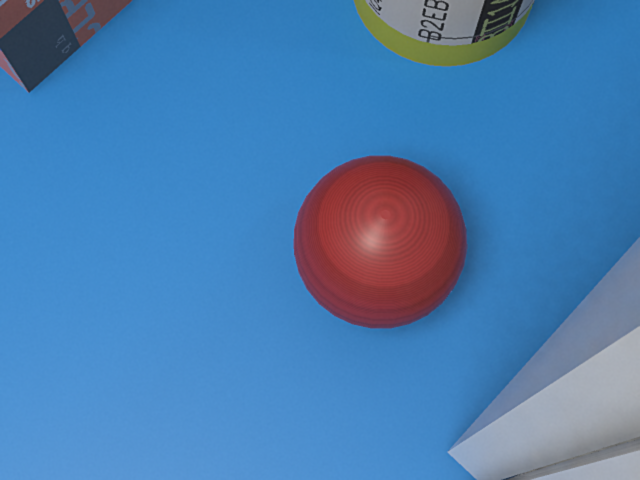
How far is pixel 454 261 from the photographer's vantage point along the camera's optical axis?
27.1cm

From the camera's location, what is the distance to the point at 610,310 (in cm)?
17.5

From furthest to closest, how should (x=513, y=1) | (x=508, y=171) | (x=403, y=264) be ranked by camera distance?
(x=508, y=171)
(x=513, y=1)
(x=403, y=264)

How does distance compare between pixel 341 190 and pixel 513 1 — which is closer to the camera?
pixel 341 190

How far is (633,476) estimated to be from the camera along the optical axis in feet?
0.443

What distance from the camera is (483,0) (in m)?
0.290

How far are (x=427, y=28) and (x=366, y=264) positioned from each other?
90 mm

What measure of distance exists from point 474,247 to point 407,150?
3.9cm

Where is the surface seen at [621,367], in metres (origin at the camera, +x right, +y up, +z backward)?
(0.041, -0.017, -0.132)

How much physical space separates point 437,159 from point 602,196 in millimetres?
55

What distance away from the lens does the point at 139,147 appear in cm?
32.1

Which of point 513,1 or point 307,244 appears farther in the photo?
point 513,1

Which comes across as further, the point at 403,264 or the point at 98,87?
the point at 98,87

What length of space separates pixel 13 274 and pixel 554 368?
0.190m

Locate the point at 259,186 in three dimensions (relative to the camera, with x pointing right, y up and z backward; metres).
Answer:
(-0.020, 0.017, -0.317)

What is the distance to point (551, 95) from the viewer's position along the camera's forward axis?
327 millimetres

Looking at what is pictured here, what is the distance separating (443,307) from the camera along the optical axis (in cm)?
30.6

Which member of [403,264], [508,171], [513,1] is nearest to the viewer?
[403,264]

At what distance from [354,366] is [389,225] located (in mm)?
59

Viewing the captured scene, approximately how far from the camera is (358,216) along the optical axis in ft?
0.859

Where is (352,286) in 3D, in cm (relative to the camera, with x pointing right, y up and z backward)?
(0.9, -1.3, -26.5)

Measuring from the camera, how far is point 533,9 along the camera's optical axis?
337 mm

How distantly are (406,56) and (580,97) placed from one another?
6.0 cm
